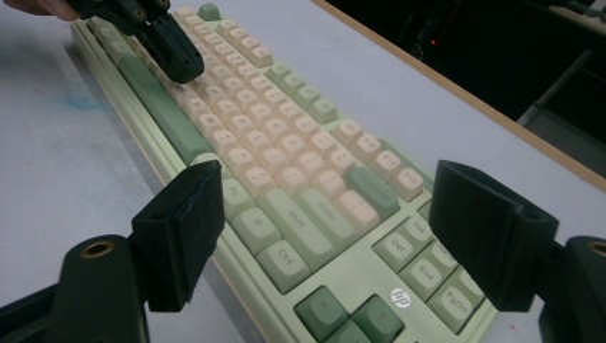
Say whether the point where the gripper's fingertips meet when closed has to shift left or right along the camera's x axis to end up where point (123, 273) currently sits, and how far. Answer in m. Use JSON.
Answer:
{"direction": "left", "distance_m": 0.042}

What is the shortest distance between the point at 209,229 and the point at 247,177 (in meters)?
0.094

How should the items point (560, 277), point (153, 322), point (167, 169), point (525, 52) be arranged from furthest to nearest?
point (525, 52) > point (167, 169) > point (153, 322) > point (560, 277)

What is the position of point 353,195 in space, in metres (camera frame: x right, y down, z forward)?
(0.031, 0.014, 0.188)

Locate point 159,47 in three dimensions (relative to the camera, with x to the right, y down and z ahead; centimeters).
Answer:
(-9.4, -8.1, 20.3)

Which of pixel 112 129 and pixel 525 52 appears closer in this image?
pixel 112 129

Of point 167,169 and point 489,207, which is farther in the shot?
point 167,169

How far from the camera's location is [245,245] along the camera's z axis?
15.9cm

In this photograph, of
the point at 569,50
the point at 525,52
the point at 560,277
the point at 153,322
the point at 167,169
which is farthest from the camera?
the point at 525,52

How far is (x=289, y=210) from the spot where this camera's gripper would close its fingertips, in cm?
6.1

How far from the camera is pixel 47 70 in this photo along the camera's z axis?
243mm

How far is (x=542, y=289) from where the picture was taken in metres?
0.067

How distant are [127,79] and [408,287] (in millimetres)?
231

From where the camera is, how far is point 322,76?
361 millimetres

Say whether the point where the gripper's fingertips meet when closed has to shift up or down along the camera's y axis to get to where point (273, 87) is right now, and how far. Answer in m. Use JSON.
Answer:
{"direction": "up", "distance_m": 0.073}

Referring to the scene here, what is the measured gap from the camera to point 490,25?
5.091 feet

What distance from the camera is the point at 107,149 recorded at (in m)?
0.204

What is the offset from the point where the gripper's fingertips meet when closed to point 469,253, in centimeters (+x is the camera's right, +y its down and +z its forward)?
(3.6, 1.6, -2.9)

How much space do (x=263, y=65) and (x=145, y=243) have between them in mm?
236

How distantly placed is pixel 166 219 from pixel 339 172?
14.6cm

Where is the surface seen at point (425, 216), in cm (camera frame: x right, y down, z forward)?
(7.7, 2.8, 19.4)

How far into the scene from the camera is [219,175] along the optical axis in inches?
3.77

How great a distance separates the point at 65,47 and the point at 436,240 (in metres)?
0.333

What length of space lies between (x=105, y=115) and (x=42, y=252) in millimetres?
112

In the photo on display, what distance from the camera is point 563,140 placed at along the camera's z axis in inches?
53.14

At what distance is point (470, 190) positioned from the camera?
0.083 meters

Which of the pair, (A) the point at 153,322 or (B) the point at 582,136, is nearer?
(A) the point at 153,322
